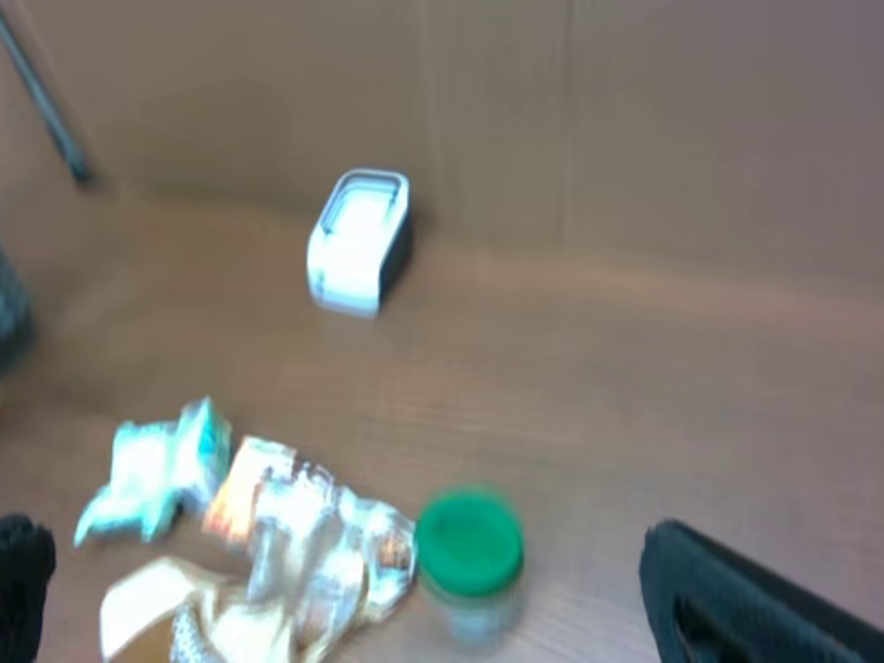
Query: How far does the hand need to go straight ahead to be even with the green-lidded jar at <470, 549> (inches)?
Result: Counting only the direction the gripper points, the green-lidded jar at <470, 549> is ahead of the jaw tips by 7.6 inches.
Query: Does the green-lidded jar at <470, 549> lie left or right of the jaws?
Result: To center on the green-lidded jar at <470, 549>, the arm must translate right.
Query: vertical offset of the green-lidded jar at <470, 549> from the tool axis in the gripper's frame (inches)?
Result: The up/down offset of the green-lidded jar at <470, 549> from the tool axis, in the gripper frame, is 7.6 inches down.
